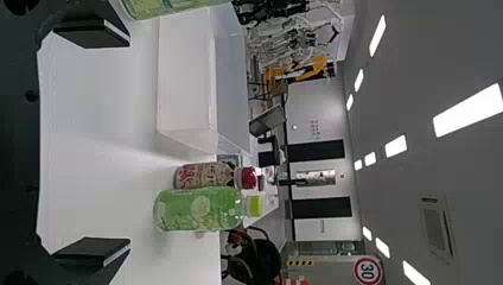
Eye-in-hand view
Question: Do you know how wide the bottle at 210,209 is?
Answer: 6.0 cm

